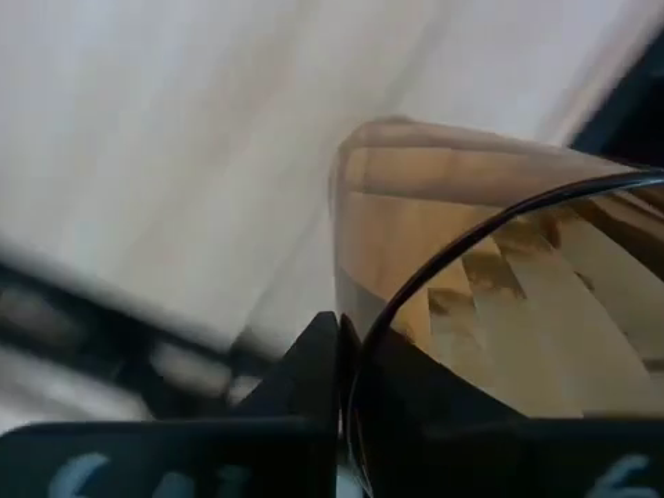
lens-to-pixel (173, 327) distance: 28.7 cm
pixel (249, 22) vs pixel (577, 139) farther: Pixel (577, 139)
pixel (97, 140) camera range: 22.8 cm
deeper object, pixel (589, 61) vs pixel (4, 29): Pixel (589, 61)
